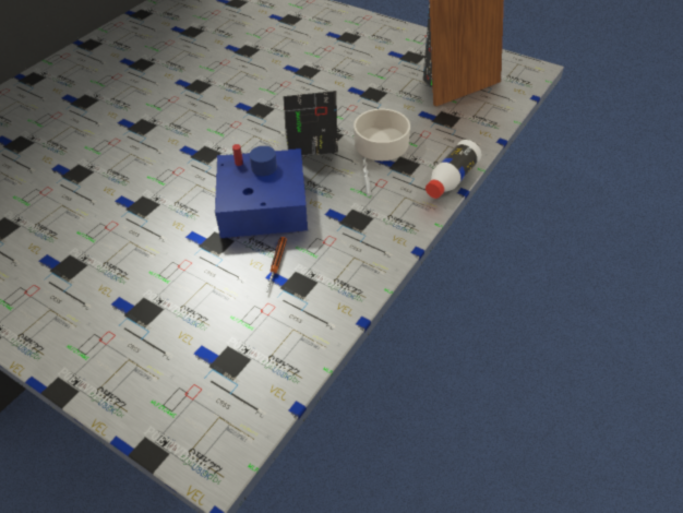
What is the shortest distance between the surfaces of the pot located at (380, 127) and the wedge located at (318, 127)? 1.3 inches
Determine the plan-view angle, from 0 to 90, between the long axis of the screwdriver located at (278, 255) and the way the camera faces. 10 degrees
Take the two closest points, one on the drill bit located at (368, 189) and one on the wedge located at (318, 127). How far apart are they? 2.0 inches
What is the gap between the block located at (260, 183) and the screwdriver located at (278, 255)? 0.7 inches
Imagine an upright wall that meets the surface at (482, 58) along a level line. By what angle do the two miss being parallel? 11 degrees
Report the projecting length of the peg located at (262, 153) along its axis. 1.2 inches
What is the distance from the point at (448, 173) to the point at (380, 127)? 8.6 inches
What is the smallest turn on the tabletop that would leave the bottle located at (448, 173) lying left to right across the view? 54 degrees
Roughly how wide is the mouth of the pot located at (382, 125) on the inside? 3.8 inches
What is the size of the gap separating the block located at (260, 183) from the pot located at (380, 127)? 4.6 inches
